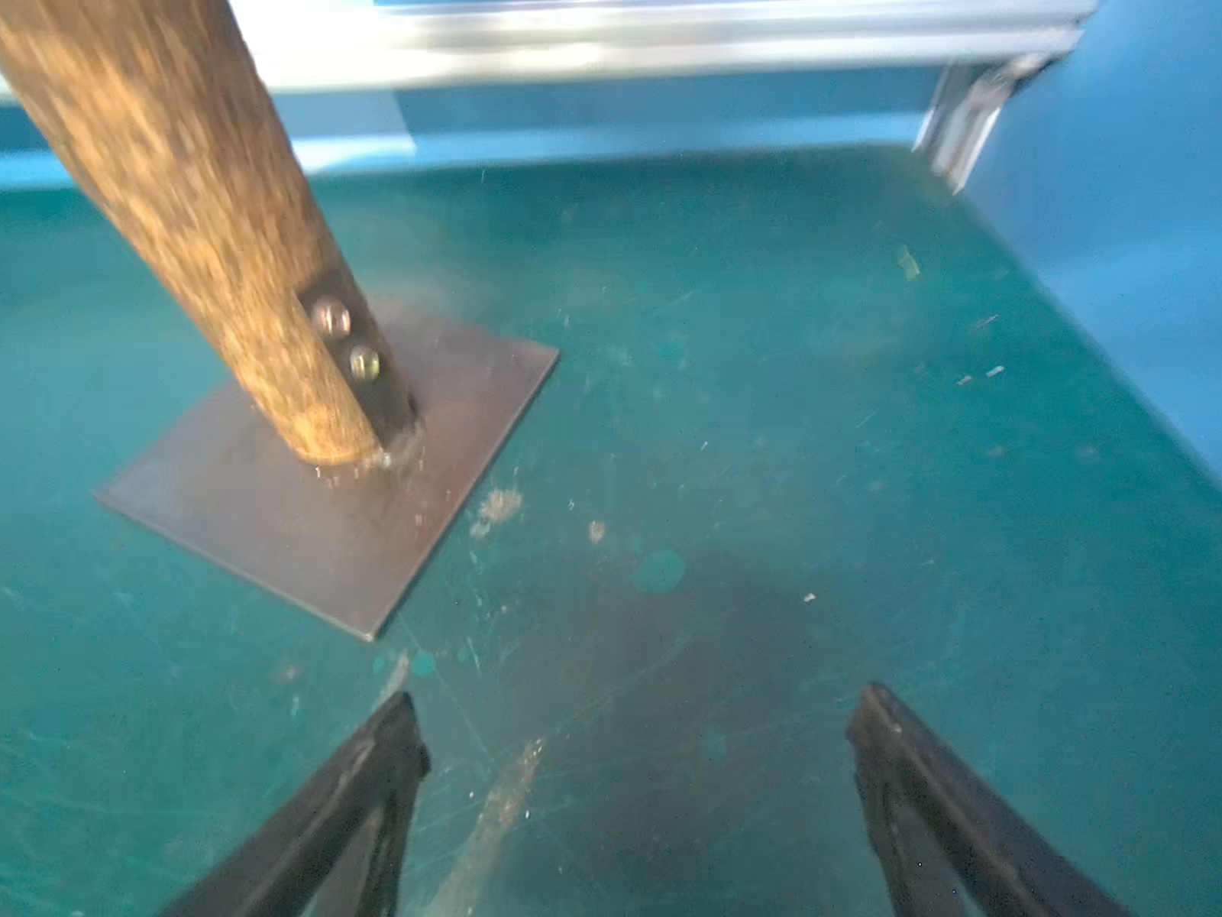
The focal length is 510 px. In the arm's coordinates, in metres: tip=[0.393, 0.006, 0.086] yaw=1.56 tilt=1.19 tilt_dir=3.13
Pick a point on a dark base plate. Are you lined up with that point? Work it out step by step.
Dark base plate: pixel (334, 539)
Going straight down, the gripper lands at: (637, 819)
Error right in the image ≈ -0.122 m
Error up in the image ≈ 0.087 m
Image right, in the arm's axes = (cos(yaw), sin(yaw)) = (cos(1.56), sin(1.56)) = (0.011, 1.000)
Image up, in the arm's axes = (-sin(yaw), cos(yaw)) = (-1.000, 0.011)
Move = error right × image right + error up × image up = -0.122 × (0.011, 1.000) + 0.087 × (-1.000, 0.011) = (-0.088, -0.121) m
Goal = tip + move = (0.393, 0.006) + (-0.088, -0.121) = (0.305, -0.115) m
Length of the move = √((-0.088)² + (-0.121)²) = 0.150 m
Lined up (within 0.02 m)? 0.150 ≥ 0.02, so no
